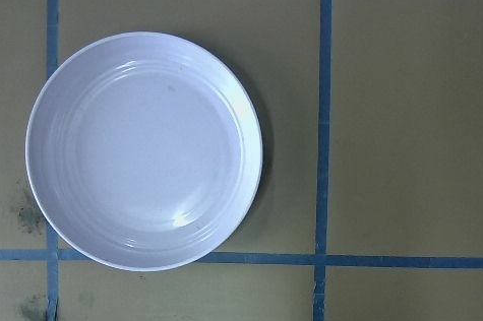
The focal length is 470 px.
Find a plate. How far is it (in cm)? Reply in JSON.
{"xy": [143, 142], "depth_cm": 40.9}
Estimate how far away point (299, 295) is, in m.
0.41
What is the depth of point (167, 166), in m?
0.41
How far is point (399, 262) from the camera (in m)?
0.41
